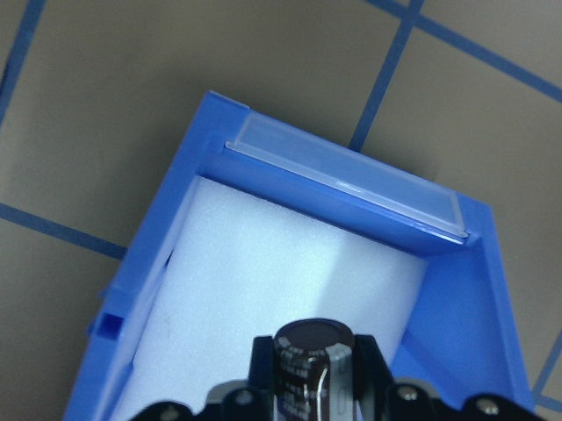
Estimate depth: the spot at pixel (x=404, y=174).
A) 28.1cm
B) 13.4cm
A

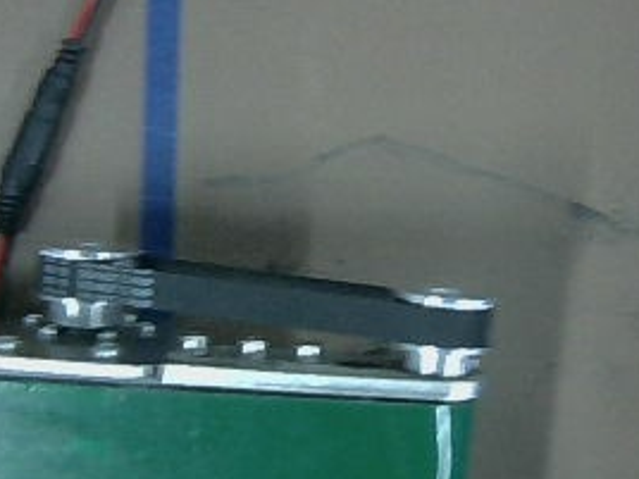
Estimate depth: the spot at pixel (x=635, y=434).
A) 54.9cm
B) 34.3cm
B

